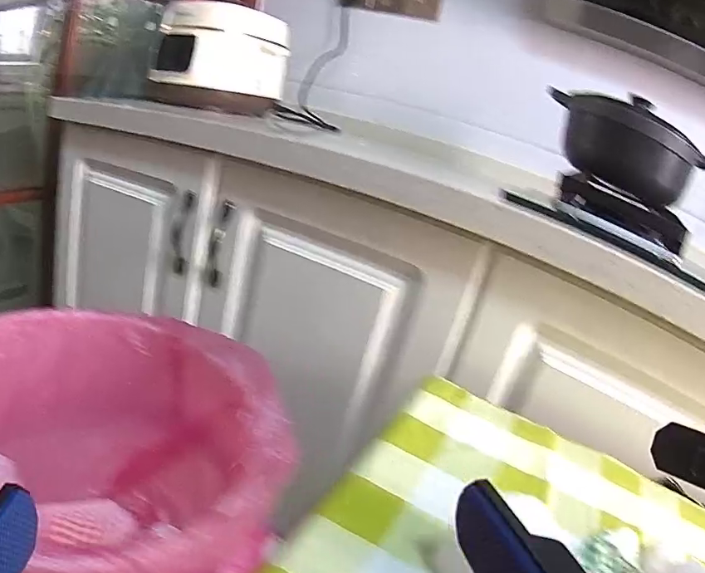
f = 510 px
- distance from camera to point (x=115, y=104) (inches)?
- 30.0 inches.
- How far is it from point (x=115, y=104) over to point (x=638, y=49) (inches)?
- 39.5 inches.
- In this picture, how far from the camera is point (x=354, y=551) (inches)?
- 11.9 inches.
